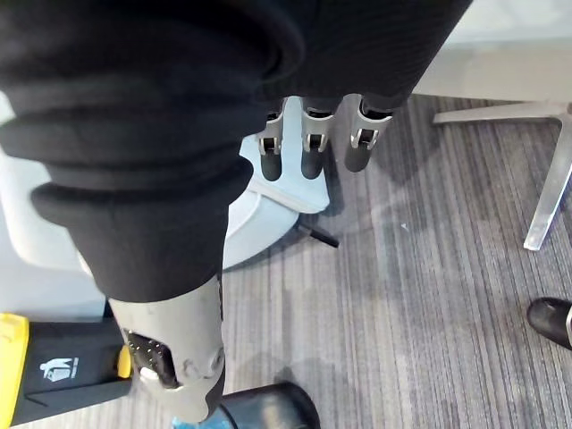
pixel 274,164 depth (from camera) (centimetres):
15
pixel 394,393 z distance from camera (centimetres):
54
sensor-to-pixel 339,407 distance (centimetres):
60
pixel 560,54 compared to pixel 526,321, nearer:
pixel 560,54
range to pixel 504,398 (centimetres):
45
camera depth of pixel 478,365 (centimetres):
48
